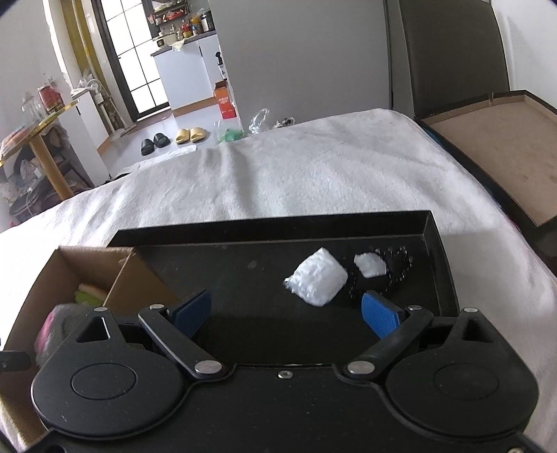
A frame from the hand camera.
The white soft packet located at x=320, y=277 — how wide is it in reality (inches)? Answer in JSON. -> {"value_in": 1.7}
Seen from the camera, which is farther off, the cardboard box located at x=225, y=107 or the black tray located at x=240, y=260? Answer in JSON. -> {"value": "cardboard box"}
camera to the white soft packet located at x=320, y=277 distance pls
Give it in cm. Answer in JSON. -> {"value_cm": 20.9}
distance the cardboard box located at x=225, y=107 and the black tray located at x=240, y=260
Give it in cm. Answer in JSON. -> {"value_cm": 186.3}
